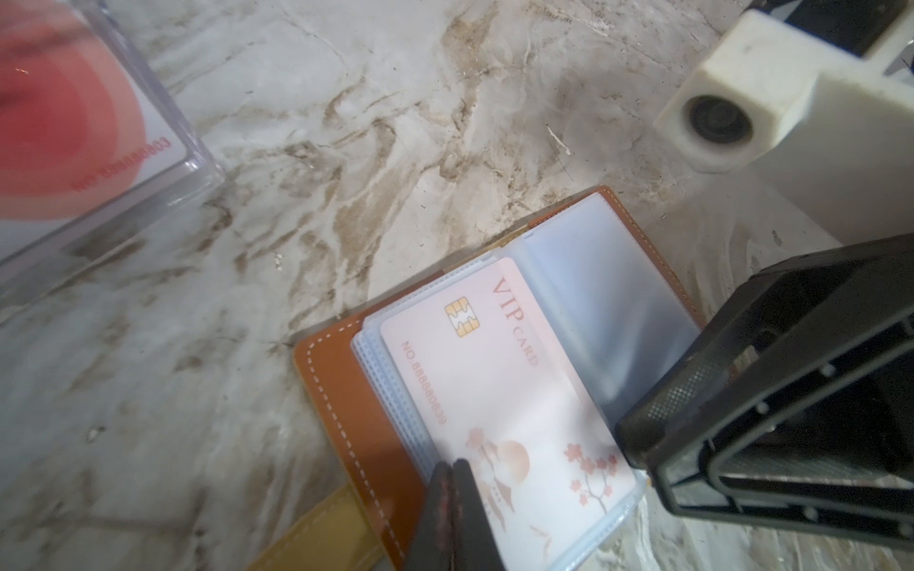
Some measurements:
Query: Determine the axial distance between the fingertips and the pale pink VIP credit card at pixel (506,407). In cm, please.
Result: 1.8 cm
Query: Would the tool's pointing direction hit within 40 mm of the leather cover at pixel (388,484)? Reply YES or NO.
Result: YES
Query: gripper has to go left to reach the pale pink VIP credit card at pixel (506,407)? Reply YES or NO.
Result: NO
